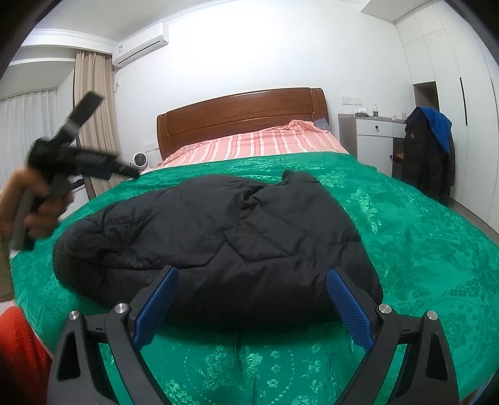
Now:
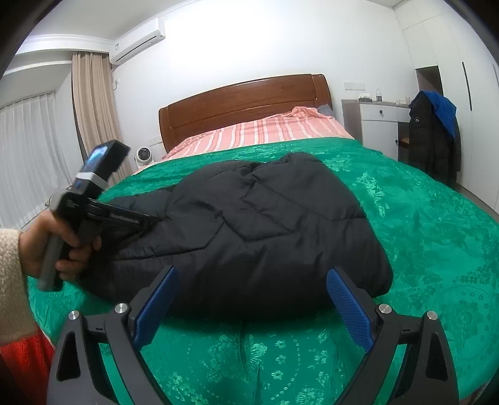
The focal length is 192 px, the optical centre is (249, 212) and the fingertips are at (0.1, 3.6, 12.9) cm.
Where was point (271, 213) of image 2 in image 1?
[271, 235]
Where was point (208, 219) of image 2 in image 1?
[208, 236]
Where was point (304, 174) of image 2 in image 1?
[303, 197]
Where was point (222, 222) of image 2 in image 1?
[223, 241]
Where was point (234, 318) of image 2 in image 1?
[230, 329]
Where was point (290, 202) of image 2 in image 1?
[289, 225]
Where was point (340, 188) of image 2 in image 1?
[336, 210]
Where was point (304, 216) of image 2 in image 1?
[302, 238]
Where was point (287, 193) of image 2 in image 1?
[286, 216]
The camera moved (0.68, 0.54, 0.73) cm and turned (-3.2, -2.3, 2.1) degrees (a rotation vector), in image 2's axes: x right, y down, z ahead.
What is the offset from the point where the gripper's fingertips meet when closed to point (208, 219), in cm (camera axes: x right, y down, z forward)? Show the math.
In image 1: (208, 236)
Lens distortion: small
Without the rotation = (208, 236) rotated by (3.2, 2.3, -2.1) degrees = (217, 226)
Shift in x = 217 − 208 = 9 px, too small to triangulate
Estimated depth ≈ 16.8 cm
Right of the camera = (x − centre x) × depth / focal length = (208 − 249) × 16.8 / 192 = -3.6 cm
Down from the camera = (y − centre y) × depth / focal length = (219 − 212) × 16.8 / 192 = 0.6 cm
Offset = (right, down, depth) − fingertips = (-3.6, 0.6, 16.8) − (0.1, 3.6, 12.9) = (-3.7, -3.0, 3.9) cm
Between the fingers? no
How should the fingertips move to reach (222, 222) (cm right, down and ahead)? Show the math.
In image 1: (223, 241)
Lens distortion: too large to triangulate
Estimated depth ≈ 16.1 cm
Right of the camera = (x − centre x) × depth / focal length = (222 − 249) × 16.1 / 192 = -2.3 cm
Down from the camera = (y − centre y) × depth / focal length = (222 − 212) × 16.1 / 192 = 0.8 cm
Offset = (right, down, depth) − fingertips = (-2.3, 0.8, 16.1) − (0.1, 3.6, 12.9) = (-2.4, -2.8, 3.2) cm
Between the fingers? no
